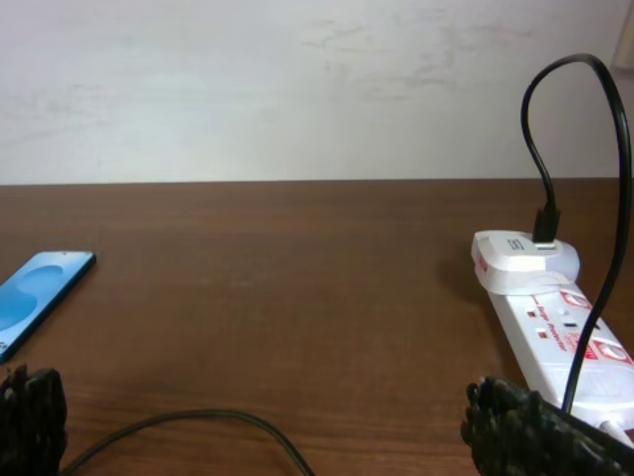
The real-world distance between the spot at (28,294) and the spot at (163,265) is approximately 5.1 in.
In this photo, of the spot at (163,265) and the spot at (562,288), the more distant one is the spot at (163,265).
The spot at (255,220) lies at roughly 20.9 in from the camera.
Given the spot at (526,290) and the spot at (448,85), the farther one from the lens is the spot at (448,85).
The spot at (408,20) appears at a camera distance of 20.8 in.
